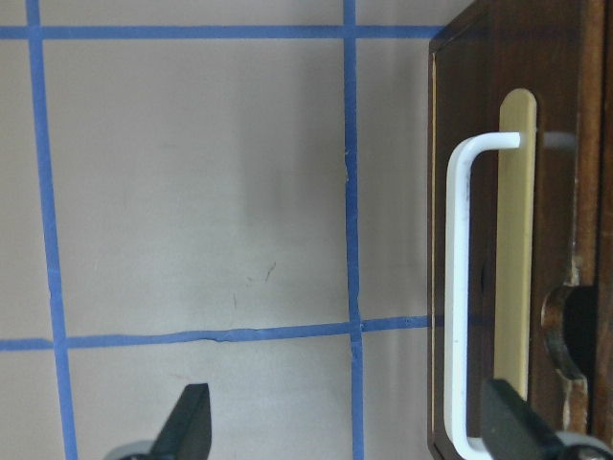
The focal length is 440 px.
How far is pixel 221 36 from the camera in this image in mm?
344

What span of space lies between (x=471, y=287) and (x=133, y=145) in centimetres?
26.8

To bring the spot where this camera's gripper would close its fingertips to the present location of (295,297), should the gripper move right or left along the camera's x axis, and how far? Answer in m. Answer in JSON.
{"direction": "left", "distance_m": 0.024}

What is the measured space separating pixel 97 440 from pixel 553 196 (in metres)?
0.384

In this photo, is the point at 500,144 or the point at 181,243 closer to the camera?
the point at 500,144

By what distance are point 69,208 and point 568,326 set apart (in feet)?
1.129

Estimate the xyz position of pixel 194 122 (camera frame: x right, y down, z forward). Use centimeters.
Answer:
(-9.0, -8.6, 34.9)

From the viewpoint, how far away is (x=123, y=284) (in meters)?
0.358

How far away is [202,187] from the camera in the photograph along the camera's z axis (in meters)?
0.355

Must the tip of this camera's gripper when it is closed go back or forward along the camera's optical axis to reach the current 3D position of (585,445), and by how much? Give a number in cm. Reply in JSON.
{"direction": "back", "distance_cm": 5.7}

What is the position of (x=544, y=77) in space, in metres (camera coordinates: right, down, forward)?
(0.105, -0.069, 0.197)

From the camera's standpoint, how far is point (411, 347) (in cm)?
38.4

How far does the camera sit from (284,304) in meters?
0.371

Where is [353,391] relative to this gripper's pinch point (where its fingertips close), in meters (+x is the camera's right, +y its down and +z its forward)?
(0.026, 0.080, 0.223)

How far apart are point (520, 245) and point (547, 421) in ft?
0.261

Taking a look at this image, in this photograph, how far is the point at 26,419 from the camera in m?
0.363

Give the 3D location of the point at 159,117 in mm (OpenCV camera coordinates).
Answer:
(-117, -89, 347)

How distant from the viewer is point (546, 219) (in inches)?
7.73

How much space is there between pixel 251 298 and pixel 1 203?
0.681ft

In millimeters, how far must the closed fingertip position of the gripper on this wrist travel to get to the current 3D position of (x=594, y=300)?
107

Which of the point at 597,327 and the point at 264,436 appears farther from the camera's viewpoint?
the point at 264,436

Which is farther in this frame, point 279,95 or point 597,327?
point 279,95

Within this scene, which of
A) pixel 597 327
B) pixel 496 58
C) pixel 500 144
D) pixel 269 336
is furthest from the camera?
pixel 269 336

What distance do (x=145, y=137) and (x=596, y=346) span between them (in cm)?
32.0

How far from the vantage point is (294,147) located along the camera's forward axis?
35.7 centimetres

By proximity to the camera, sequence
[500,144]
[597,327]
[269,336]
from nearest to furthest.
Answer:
[597,327] → [500,144] → [269,336]

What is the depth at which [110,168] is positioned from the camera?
13.69 inches
